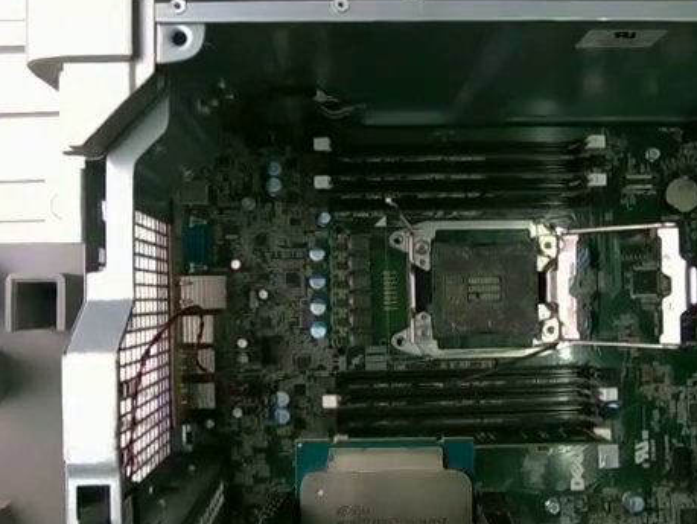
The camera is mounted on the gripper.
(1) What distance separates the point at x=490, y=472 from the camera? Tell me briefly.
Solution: About 32.8 centimetres from the camera.
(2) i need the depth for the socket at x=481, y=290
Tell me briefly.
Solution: I'd say 33.3 centimetres.
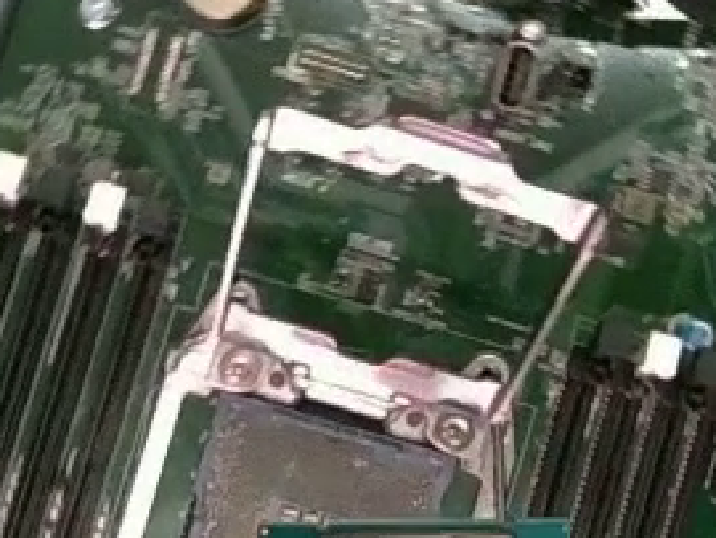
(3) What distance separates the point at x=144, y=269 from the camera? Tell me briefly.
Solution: About 21.8 centimetres from the camera.
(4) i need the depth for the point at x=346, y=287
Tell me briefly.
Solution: I'd say 22.6 centimetres.
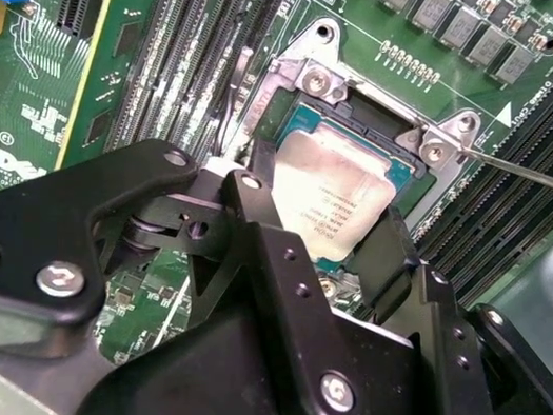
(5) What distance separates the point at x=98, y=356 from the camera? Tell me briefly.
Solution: About 6.7 centimetres from the camera.
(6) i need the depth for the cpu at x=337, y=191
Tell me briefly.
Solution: I'd say 14.8 centimetres.
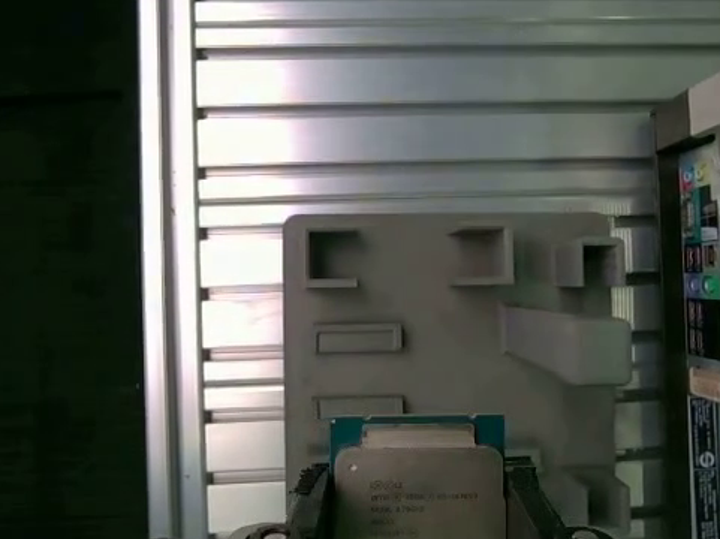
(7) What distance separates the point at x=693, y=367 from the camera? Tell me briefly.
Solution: About 37.1 centimetres from the camera.
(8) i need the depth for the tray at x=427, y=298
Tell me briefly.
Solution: I'd say 38.7 centimetres.
